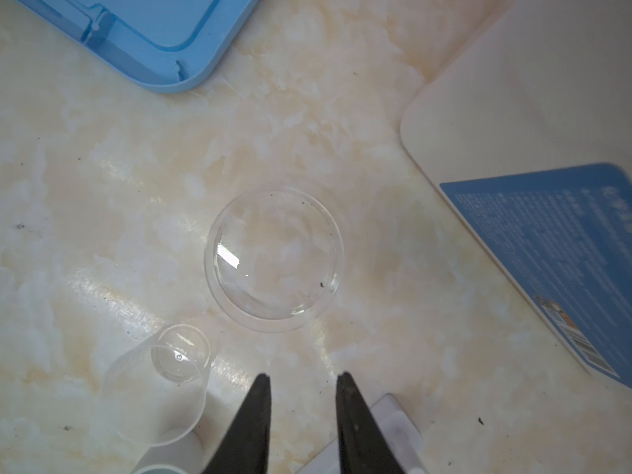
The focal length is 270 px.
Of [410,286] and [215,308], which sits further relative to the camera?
[410,286]

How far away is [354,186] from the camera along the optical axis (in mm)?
192

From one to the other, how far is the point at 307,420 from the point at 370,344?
0.071 m

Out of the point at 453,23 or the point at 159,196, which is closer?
the point at 159,196

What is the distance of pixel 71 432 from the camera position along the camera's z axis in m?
0.172

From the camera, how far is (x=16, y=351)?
163 millimetres

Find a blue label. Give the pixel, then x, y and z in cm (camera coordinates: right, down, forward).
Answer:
[565, 254], at (12.0, 0.8, 13.5)

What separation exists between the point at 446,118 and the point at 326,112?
0.260ft

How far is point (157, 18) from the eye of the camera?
15.8 centimetres

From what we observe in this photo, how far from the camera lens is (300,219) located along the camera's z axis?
0.188 meters

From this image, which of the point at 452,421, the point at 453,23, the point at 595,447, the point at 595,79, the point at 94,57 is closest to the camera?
the point at 595,79

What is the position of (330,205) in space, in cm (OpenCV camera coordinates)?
(1.0, -2.1, 19.0)

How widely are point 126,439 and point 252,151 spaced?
20.8 cm

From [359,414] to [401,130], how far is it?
6.56 inches

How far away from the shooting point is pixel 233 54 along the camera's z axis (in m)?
0.172

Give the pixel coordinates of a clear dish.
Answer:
[273,259]

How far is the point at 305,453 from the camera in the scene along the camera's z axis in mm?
202

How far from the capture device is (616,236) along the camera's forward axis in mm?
106

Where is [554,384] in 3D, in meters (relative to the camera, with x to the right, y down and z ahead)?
(0.200, 0.116, 0.234)
